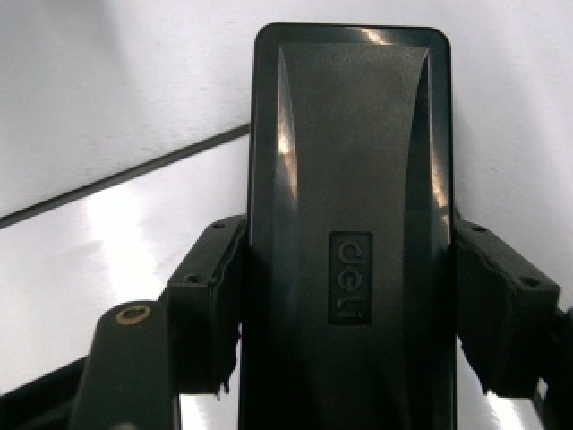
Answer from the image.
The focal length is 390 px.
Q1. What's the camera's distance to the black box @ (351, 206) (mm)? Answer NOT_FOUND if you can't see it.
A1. 80 millimeters

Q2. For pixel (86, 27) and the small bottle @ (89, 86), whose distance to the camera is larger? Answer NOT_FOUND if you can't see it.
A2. NOT_FOUND

